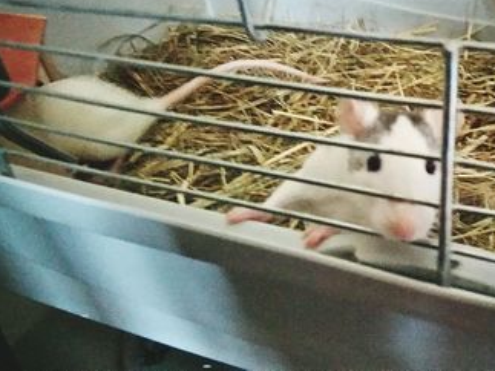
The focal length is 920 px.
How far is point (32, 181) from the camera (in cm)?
45.0
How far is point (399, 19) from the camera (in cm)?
72.7
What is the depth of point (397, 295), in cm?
40.3
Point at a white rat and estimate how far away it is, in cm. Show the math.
Location: (108, 115)
Endpoints: (9, 115), (319, 78)
Size in pixels = √((319 - 9)² + (115 - 78)²) = 312 px
Real size ≈ 19.2 cm
Distance from the camera = focal length × real size / size in pixels = 920 × 19.2 / 312 = 56.6 cm
